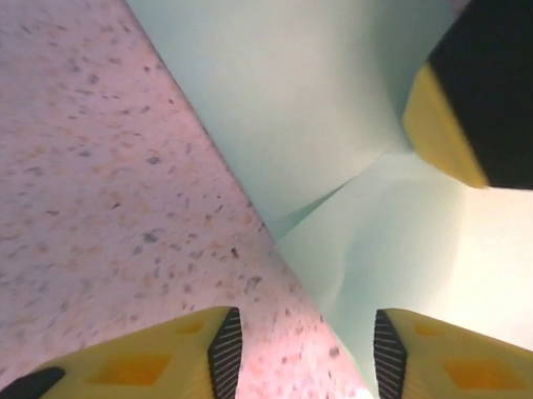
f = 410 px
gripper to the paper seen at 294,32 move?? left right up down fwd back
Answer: Left 0.2 inches / up 2.1 inches / forward 3.3 inches.
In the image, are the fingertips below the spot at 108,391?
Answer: No.
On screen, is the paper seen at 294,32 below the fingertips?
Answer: No.
